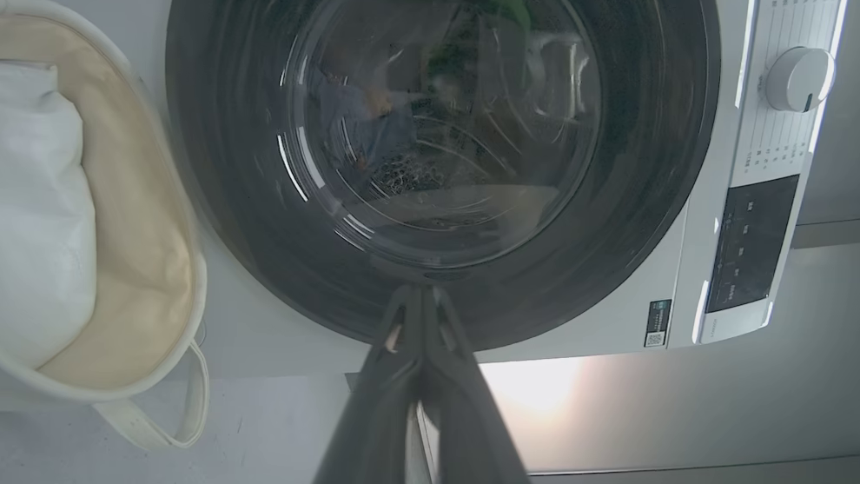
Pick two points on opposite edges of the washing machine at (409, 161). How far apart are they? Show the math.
Physical size ≈ 62.7 cm
Edges: (182, 161), (810, 161)
Size in the image = 810 − 182 = 628 px
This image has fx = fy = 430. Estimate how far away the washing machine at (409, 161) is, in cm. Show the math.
Depth = focal length × physical size ÷ size in the image = 430 × 62.7 ÷ 628 = 42.9 cm
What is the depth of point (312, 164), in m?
0.466
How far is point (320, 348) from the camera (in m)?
0.565
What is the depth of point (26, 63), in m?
0.375
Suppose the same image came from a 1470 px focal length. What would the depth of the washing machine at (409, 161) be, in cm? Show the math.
Depth = focal length × physical size ÷ size in the image = 1470 × 62.7 ÷ 628 = 146.8 cm
